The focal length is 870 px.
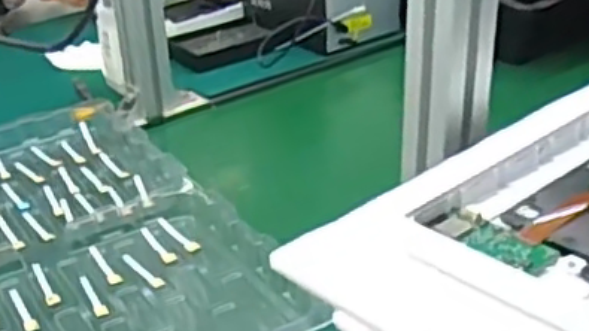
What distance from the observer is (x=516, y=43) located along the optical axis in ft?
3.609

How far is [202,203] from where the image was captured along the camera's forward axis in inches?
29.33

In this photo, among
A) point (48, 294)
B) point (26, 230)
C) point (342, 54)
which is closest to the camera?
point (48, 294)

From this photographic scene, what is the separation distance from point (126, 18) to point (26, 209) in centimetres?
25.5

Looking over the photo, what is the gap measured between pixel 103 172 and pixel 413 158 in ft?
1.165

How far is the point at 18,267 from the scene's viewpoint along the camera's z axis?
69.6cm

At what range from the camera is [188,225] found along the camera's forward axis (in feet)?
2.451

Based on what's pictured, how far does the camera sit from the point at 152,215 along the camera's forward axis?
2.497ft

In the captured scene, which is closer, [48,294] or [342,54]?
[48,294]

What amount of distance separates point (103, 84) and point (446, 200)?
661mm

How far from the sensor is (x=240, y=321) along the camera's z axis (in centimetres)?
63.1

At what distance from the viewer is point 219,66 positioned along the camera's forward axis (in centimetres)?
103.3

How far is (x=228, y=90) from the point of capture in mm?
1015

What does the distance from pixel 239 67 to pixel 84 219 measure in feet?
1.120

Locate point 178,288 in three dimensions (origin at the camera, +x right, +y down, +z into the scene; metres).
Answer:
(-0.091, 0.097, 0.671)

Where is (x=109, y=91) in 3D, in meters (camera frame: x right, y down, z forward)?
(-0.223, -0.089, 1.037)

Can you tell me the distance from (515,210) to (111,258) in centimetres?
35.5

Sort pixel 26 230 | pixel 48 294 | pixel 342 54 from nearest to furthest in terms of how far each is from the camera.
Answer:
pixel 48 294, pixel 26 230, pixel 342 54

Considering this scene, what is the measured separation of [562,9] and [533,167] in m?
0.616

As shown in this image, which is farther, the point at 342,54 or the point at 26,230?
the point at 342,54

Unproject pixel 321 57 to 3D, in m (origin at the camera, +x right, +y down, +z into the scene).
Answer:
(0.030, -0.129, 1.072)

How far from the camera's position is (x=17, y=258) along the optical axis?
70.8 cm
